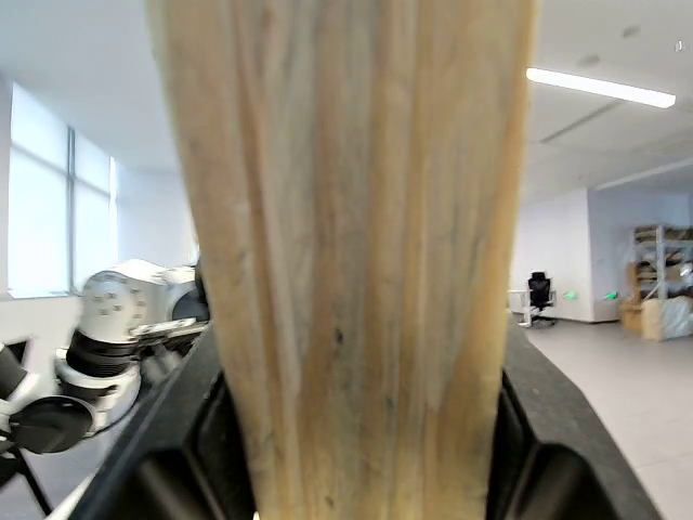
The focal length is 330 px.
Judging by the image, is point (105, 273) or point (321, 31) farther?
point (105, 273)

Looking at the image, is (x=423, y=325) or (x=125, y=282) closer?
(x=423, y=325)

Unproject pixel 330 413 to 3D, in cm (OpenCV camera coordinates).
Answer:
(-0.5, 2.6, 6.2)

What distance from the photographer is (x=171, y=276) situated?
311 millimetres

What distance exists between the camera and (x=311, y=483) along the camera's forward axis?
66mm

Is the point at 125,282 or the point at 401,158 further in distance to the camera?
the point at 125,282

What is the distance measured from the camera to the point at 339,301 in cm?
5.8

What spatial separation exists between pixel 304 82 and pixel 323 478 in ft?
0.23

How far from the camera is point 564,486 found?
2.03 inches

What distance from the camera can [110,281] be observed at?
1.036 feet

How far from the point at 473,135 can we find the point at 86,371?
444 mm

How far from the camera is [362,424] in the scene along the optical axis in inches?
2.45

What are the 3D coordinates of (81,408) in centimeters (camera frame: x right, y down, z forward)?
(-30.3, 14.6, 35.9)

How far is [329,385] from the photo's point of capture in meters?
0.06

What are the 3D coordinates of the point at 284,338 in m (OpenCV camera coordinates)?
(-0.013, 0.011, 0.059)

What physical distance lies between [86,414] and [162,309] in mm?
176

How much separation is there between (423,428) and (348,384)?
0.02m

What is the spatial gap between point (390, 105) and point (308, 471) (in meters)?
0.07

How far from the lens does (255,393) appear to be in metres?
0.06

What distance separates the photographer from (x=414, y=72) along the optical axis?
46 millimetres
